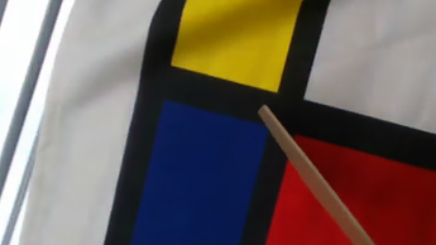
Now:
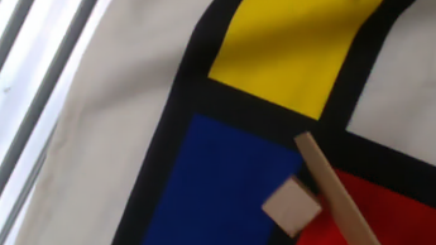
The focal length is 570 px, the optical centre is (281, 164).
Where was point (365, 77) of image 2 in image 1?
[315, 48]
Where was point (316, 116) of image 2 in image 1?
[275, 89]
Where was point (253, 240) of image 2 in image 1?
[232, 210]
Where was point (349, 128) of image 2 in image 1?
[306, 96]
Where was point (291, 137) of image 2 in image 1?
[255, 111]
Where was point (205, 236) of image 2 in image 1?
[189, 212]
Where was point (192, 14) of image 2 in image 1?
[148, 10]
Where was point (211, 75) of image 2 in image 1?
[174, 63]
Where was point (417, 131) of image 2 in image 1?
[369, 92]
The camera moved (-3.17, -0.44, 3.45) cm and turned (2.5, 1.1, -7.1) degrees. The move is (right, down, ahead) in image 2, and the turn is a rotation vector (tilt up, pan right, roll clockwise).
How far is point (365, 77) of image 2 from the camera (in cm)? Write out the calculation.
Same point in image 1: (315, 48)
Lens distortion: small
Corrected for the turn = (315, 48) rotated by (-2.5, -1.1, 7.1) degrees = (316, 78)
Shift in x = 316 - 365 = -49 px
Pixels from centre = 316 - 281 = 35 px
Depth = (focal length * move right - pixels from centre * move ahead) / shift = (570 * (-3.17) - 35 * 3.45) / (-49) = (-1806.9 - 120.75) / (-49) = -1927.65 / (-49) = 39.3 cm
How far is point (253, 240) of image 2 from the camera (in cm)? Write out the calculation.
Same point in image 1: (232, 210)
Lens distortion: small
Corrected for the turn = (232, 210) rotated by (-2.5, -1.1, 7.1) degrees = (214, 228)
Shift in x = 214 - 253 = -39 px
Pixels from centre = 214 - 281 = -67 px
Depth = (focal length * move right - pixels from centre * move ahead) / shift = (570 * (-3.17) - (-67) * 3.45) / (-39) = (-1806.9 - (-231.15)) / (-39) = -1575.75 / (-39) = 40.4 cm
